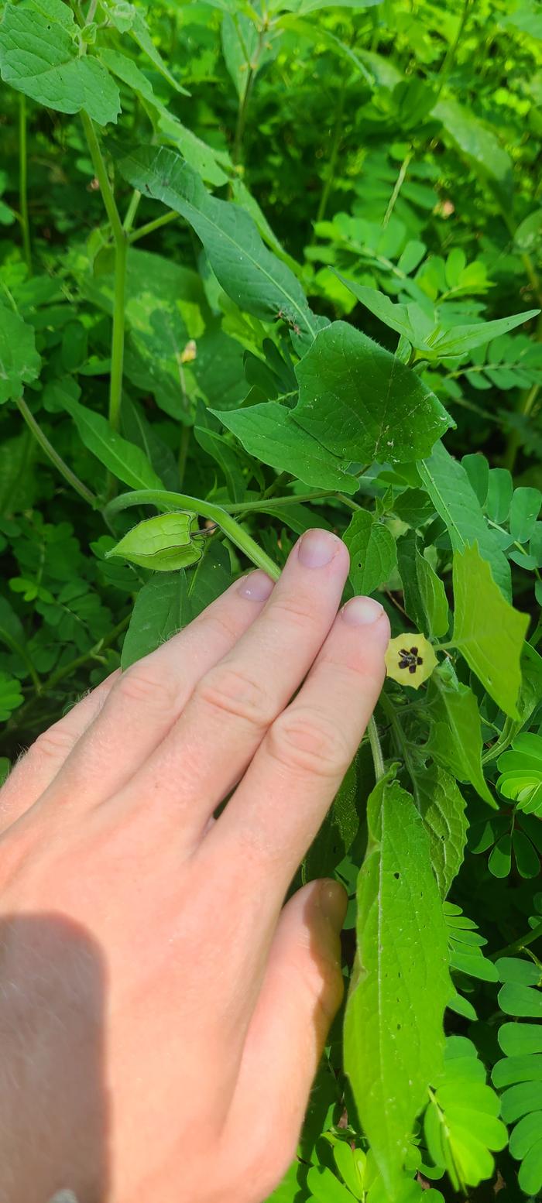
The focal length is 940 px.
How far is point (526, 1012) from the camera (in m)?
0.220
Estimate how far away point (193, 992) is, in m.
0.170
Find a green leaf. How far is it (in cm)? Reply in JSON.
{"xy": [221, 238], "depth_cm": 25.3}
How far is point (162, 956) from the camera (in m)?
0.172
